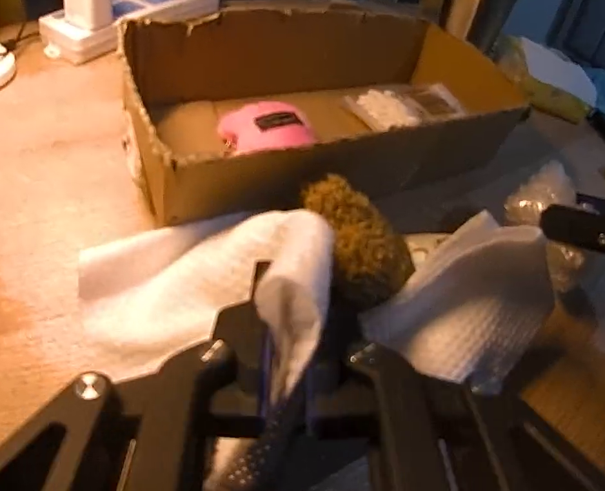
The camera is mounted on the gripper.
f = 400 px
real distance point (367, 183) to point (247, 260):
10.2 cm
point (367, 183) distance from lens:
21.1 cm
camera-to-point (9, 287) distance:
14.9 cm
